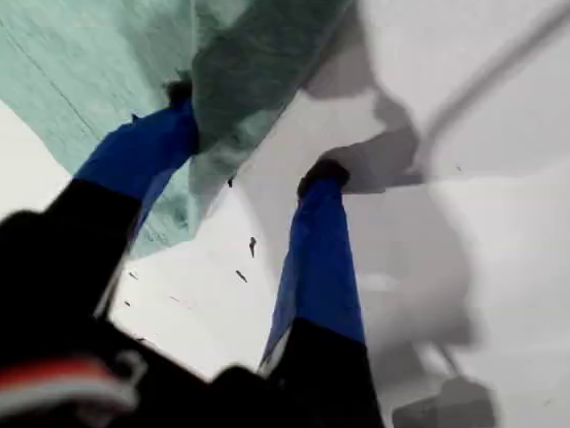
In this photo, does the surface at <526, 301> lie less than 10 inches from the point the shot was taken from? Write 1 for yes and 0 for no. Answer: 1
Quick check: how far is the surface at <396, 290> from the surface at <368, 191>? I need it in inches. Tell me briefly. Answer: The distance from the surface at <396, 290> to the surface at <368, 191> is 1.8 inches.
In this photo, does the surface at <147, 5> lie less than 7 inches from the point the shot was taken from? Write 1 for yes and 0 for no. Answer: 1
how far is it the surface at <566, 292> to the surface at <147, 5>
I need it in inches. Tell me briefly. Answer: Taking depth into account, the surface at <566, 292> and the surface at <147, 5> are 6.1 inches apart.
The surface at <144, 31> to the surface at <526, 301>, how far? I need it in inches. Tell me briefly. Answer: The surface at <526, 301> lies at a distance from the surface at <144, 31> of about 5.8 inches.
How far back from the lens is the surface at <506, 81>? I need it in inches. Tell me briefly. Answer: Looking through the camera, the surface at <506, 81> is about 4.9 inches away.
